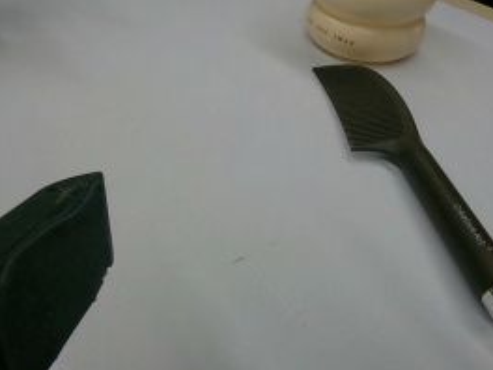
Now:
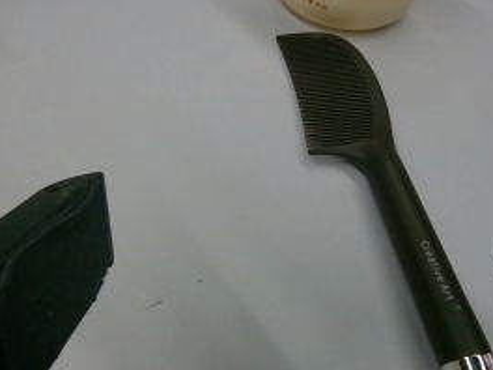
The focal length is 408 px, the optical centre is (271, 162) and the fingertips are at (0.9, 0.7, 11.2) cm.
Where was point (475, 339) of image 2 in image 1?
out of view
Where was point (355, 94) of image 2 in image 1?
[384, 106]
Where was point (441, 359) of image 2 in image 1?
[479, 293]
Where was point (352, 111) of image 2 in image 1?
[382, 118]
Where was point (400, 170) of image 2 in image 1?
[429, 158]
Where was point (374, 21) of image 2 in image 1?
[393, 53]
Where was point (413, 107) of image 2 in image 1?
[433, 117]
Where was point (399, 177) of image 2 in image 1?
[428, 162]
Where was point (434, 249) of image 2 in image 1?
[464, 209]
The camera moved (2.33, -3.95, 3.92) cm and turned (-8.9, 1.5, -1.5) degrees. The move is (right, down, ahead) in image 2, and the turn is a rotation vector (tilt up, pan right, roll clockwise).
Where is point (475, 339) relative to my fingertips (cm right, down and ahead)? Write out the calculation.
In image 1: out of view, so can't triangulate
Depth by eye ≈ 13.7 cm
Right of the camera = (x − centre x) × depth ÷ focal length = (475 − 271) × 13.7 ÷ 408 = 6.8 cm
Down from the camera = (y − centre y) × depth ÷ focal length = (339 − 162) × 13.7 ÷ 408 = 5.9 cm
Offset = (right, down, depth) − fingertips = (6.8, 5.9, 13.7) − (0.9, 0.7, 11.2) = (5.9, 5.2, 2.5) cm
Is that point where the fingertips would close? no
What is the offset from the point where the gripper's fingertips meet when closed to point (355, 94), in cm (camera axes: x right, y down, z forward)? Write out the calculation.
In image 1: (384, 106)
Lens distortion: small
Without the rotation = (384, 106) rotated by (8.9, -1.5, 1.5) degrees = (378, 43)
Disparity in y = 43 − 94 = -51 px
Pixels from centre = 43 − 162 = -119 px
Depth = (focal length × move down − pixels from centre × move ahead) ÷ disparity = (408 × (-3.95) − (-119) × 3.92) ÷ (-51) = (-1611.6 − (-466.48)) ÷ (-51) = -1145.12 ÷ (-51) = 22.5 cm
Right of the camera = (x − centre x) × depth ÷ focal length = (355 − 271) × 22.5 ÷ 408 = 4.6 cm
Down from the camera = (y − centre y) × depth ÷ focal length = (94 − 162) × 22.5 ÷ 408 = -3.8 cm
Offset = (right, down, depth) − fingertips = (4.6, -3.8, 22.5) − (0.9, 0.7, 11.2) = (3.7, -4.5, 11.3) cm
Is that point where the fingertips would close? no
